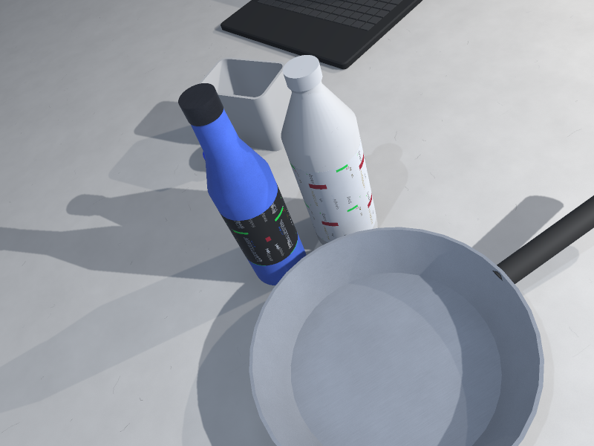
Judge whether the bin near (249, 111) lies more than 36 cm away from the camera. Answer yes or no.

Yes.

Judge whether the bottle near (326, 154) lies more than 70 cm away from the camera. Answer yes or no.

No.

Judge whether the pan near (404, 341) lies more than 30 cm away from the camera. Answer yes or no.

Yes.

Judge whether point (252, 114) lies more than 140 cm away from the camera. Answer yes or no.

No.

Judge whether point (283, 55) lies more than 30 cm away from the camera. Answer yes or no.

Yes.

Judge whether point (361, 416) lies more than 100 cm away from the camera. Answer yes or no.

No.

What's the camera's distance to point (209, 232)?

Approx. 59.9 cm.

